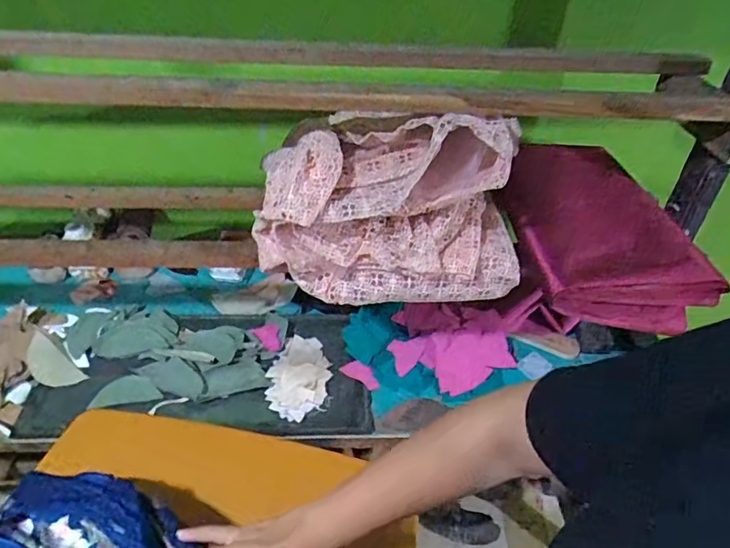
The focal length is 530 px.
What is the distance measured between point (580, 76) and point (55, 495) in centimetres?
77.4

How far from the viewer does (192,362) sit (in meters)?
0.847

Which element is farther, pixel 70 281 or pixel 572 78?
pixel 70 281

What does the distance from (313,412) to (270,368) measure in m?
0.109

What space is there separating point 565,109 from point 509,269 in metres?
0.198

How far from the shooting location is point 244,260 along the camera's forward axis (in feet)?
2.429

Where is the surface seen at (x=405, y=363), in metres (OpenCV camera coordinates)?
(0.068, 0.150, 0.889)

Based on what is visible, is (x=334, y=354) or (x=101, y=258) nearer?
(x=101, y=258)

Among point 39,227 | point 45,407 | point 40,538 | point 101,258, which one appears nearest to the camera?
point 40,538

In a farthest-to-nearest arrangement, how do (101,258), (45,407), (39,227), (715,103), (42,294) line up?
(39,227) → (42,294) → (45,407) → (101,258) → (715,103)

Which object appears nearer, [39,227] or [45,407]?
[45,407]

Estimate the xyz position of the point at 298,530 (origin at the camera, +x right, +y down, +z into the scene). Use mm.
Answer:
(-57, 221, 459)

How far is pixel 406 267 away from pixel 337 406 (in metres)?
0.315

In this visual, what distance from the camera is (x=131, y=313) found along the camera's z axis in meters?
0.970

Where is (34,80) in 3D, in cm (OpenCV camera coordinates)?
(-35.8, -21.0, 57.6)

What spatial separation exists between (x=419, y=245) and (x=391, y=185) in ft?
0.258

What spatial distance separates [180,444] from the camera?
27.23 inches

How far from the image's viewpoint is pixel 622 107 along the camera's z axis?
0.621 meters

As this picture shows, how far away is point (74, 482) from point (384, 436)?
16.96 inches

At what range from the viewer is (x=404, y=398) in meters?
0.865

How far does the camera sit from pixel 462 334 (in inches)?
35.81

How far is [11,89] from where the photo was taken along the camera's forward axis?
0.576 metres

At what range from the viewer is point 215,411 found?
32.25 inches
